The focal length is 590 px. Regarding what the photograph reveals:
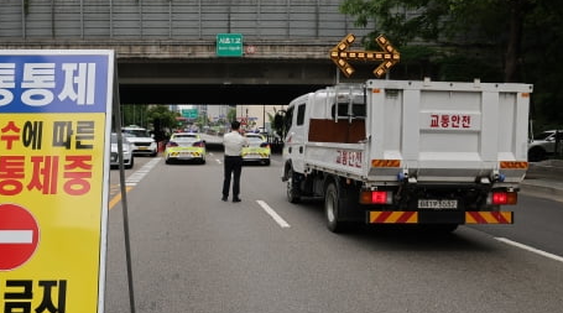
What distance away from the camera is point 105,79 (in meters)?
3.49

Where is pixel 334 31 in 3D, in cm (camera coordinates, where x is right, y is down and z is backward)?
(310, -728, -3427)

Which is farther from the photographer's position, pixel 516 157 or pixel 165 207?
pixel 165 207

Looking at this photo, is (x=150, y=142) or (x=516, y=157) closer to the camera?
(x=516, y=157)

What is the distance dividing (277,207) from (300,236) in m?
3.31

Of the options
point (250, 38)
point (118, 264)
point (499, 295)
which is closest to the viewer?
point (499, 295)

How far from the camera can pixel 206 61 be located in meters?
32.5

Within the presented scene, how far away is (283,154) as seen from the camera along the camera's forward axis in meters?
13.3

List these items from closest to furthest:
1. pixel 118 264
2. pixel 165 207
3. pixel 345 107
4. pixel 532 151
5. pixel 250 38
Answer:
pixel 118 264 < pixel 345 107 < pixel 165 207 < pixel 532 151 < pixel 250 38

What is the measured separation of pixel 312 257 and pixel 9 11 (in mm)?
33013

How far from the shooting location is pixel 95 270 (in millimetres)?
3291

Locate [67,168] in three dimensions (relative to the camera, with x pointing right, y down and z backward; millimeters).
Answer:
(-1209, 69, -3398)

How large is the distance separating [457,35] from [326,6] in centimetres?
775

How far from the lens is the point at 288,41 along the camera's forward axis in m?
33.4

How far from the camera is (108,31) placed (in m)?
34.2

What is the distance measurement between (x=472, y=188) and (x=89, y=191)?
5418mm

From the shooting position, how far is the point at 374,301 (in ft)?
16.7

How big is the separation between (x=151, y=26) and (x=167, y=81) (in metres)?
3.53

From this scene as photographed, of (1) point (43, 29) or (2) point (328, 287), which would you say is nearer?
(2) point (328, 287)

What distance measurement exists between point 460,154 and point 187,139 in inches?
810

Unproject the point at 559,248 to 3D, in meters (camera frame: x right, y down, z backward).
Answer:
(3.57, 1.18, -7.53)

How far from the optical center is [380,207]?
7632mm

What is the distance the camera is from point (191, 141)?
26.3 metres
